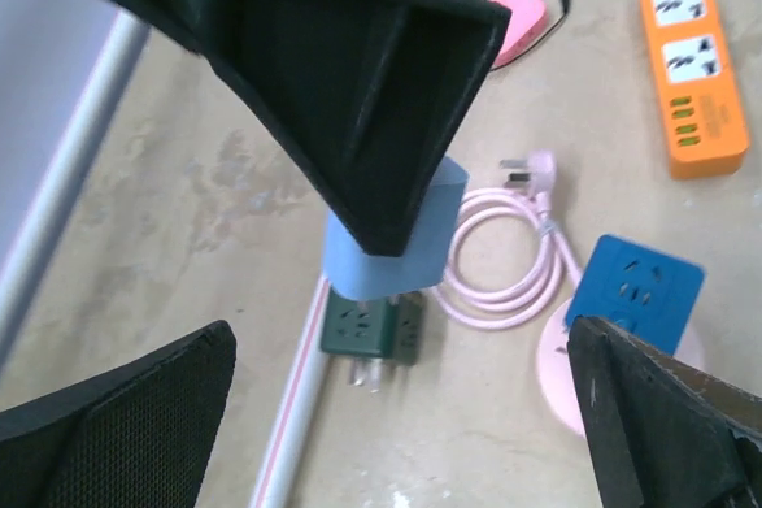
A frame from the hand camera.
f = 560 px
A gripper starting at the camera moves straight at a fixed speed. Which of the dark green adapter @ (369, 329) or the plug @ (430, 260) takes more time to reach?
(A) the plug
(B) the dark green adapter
(B) the dark green adapter
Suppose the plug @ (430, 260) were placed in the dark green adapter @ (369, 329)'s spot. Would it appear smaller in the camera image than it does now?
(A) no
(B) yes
(B) yes
